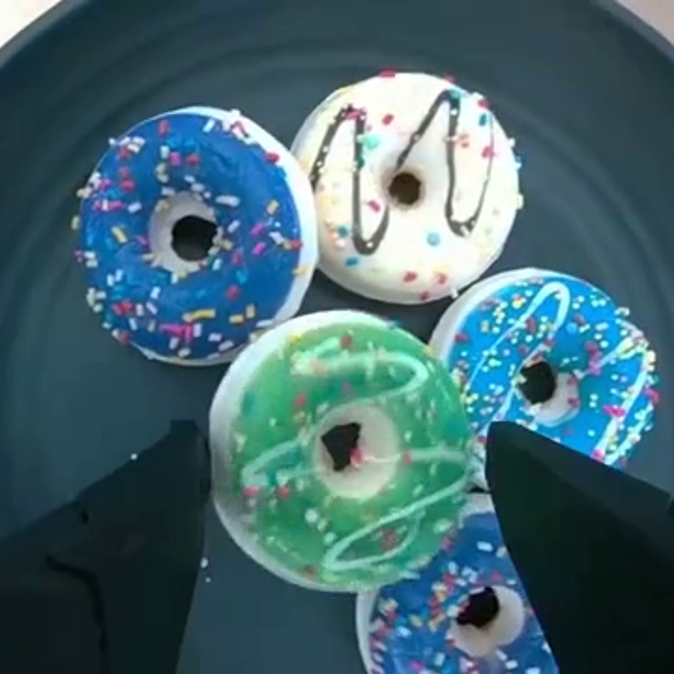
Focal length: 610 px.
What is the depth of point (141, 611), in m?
0.07
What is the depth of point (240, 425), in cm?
10.7
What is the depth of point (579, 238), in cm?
13.7
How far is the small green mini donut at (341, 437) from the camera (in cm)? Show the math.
Actual size ≈ 5.0 cm
Edge pixels: (342, 311), (342, 590)
Size in the image = 590 − 311 = 279 px
Distance from the camera = focal length × actual size / size in the image = 610 × 5.0 / 279 = 10.9 cm
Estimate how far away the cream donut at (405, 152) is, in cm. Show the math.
Actual size ≈ 4.6 cm
Edge pixels: (385, 73), (438, 297)
Size in the image = √((438 − 385)² + (297 − 73)²) = 230 px
Distance from the camera = focal length × actual size / size in the image = 610 × 4.6 / 230 = 12.2 cm
